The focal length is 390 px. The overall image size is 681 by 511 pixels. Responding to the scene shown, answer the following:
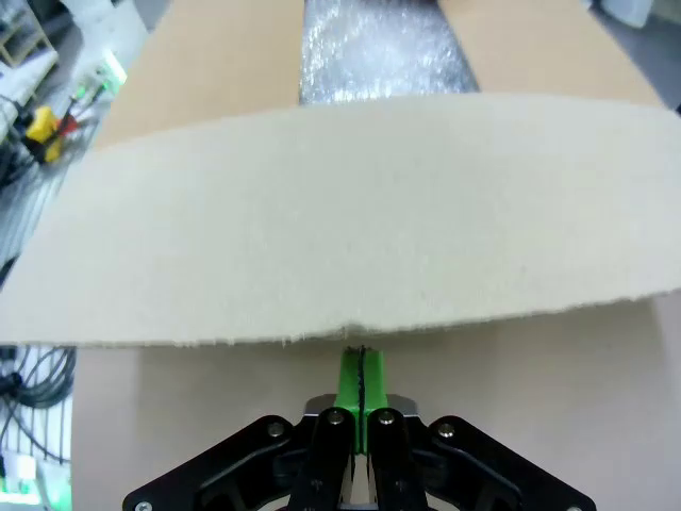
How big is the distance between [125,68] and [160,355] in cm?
60.2

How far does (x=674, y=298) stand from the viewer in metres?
0.21

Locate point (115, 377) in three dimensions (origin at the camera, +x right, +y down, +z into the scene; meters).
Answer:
(-0.156, 0.077, 0.228)

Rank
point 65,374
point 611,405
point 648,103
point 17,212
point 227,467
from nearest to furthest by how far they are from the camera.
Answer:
point 227,467 → point 648,103 → point 611,405 → point 65,374 → point 17,212

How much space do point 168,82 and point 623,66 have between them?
0.955 ft

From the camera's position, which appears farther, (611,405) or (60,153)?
(60,153)

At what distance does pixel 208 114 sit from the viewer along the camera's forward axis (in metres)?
0.18

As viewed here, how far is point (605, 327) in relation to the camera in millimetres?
214

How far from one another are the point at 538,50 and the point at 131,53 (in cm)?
67.5

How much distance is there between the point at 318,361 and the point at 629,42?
10.033 feet

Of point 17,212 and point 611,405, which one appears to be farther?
point 17,212

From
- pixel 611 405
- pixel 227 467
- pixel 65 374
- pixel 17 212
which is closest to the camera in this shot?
pixel 227 467

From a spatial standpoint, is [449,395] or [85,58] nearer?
[449,395]

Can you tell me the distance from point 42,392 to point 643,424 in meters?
0.61

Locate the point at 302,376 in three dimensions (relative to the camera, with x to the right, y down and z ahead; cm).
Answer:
(-2.3, 6.5, 22.1)

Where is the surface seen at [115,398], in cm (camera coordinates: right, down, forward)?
(-15.4, 9.1, 22.1)

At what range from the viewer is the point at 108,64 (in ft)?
1.76

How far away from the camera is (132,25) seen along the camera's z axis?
53.0 centimetres

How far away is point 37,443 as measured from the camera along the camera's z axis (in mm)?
340

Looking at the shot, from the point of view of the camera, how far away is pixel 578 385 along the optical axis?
20.0 cm

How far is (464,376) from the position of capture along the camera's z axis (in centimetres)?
21.2

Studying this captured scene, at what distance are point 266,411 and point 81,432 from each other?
144 millimetres

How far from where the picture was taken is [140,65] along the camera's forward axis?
21.4 cm
